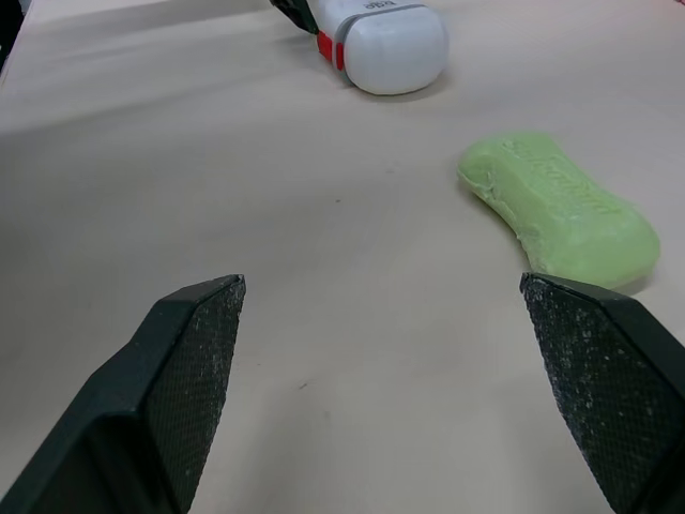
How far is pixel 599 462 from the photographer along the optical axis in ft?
0.238

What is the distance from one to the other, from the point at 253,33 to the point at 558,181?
26.9 centimetres

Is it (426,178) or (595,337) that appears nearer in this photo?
(595,337)

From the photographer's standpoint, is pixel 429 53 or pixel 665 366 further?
pixel 429 53

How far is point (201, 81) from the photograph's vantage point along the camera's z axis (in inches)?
11.02

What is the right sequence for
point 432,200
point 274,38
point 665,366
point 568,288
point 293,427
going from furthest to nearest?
point 274,38
point 432,200
point 293,427
point 568,288
point 665,366

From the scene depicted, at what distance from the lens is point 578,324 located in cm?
7.9

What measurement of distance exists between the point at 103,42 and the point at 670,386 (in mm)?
414

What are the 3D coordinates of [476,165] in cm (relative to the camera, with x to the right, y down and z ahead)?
(5.8, -4.1, 18.1)

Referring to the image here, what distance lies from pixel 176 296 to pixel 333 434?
64 mm

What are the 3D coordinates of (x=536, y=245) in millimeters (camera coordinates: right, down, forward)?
(74, -5, 158)

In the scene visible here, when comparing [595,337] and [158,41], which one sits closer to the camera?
[595,337]

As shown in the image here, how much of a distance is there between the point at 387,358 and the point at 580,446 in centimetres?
6.3

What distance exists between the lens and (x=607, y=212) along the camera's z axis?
15.4 cm

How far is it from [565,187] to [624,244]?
0.032 m

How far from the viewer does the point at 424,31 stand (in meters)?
0.238

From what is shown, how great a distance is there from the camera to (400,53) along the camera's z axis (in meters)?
0.237

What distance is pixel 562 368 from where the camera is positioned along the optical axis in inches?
3.33

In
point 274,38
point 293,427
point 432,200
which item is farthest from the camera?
point 274,38

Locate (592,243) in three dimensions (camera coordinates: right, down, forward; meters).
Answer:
(0.088, -0.005, 0.145)

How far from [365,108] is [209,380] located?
0.209m

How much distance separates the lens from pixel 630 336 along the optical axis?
0.066m

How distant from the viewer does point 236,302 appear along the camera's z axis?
0.098 metres
